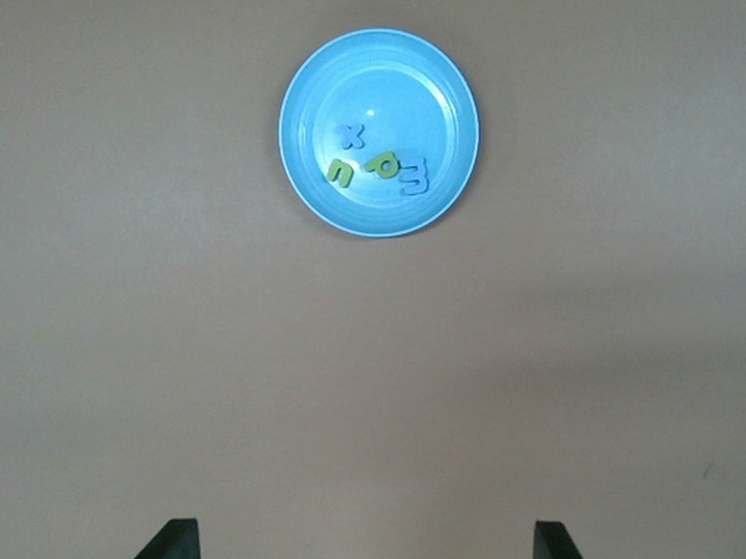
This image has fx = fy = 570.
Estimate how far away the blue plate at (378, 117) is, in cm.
54.8
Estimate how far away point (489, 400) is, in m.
0.634
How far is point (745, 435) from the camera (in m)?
0.639
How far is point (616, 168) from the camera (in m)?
0.588
